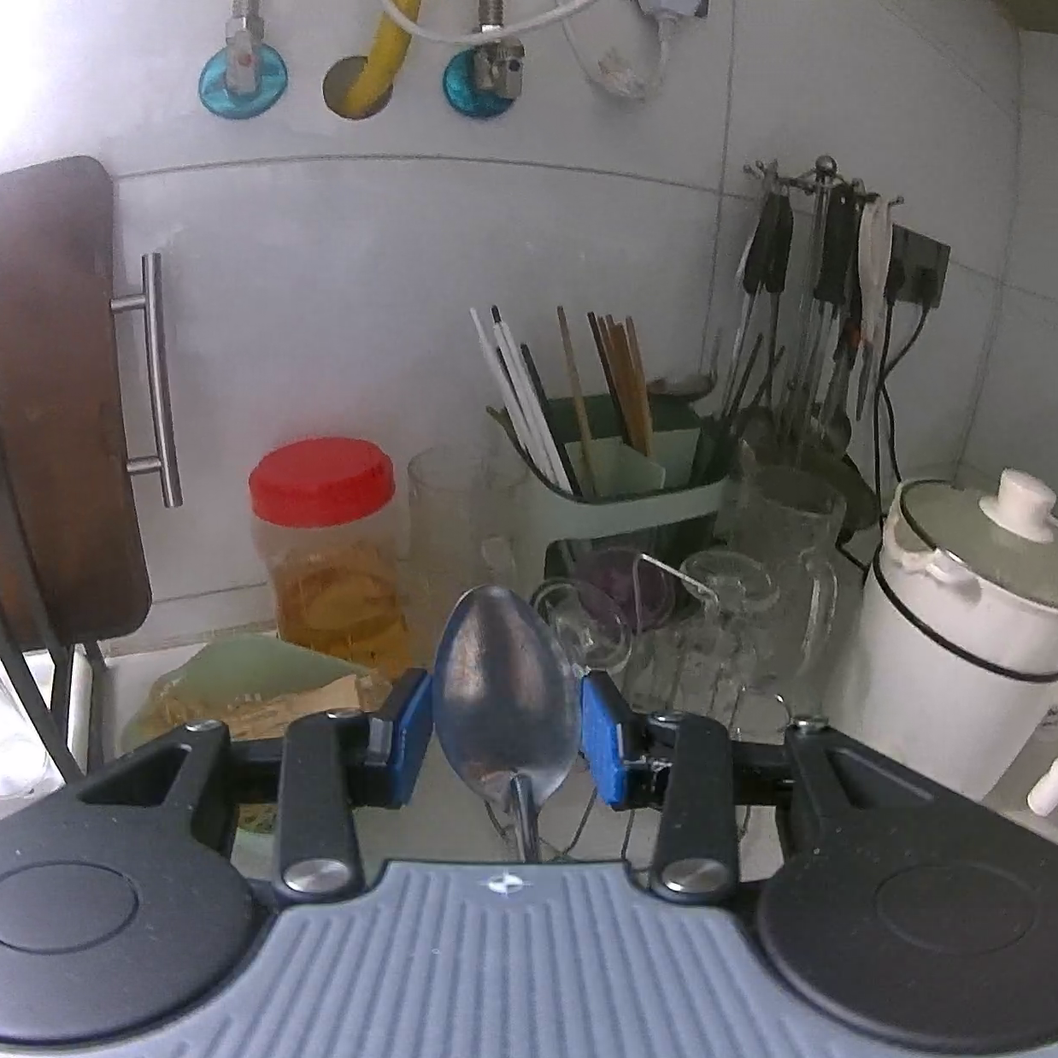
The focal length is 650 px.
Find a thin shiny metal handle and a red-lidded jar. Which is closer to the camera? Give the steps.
Thin shiny metal handle: at (155, 337), depth: about 32.5 cm
Red-lidded jar: at (321, 496), depth: about 36.3 cm
Depths: 32.5 < 36.3
Closer to the camera: thin shiny metal handle
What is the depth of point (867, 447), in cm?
70.3
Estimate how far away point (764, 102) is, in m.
0.442
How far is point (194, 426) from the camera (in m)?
0.393
